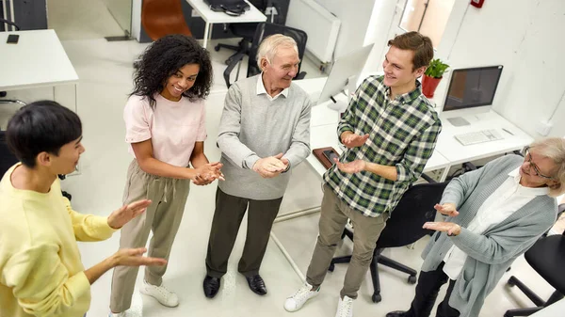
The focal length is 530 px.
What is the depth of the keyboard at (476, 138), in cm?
401.2
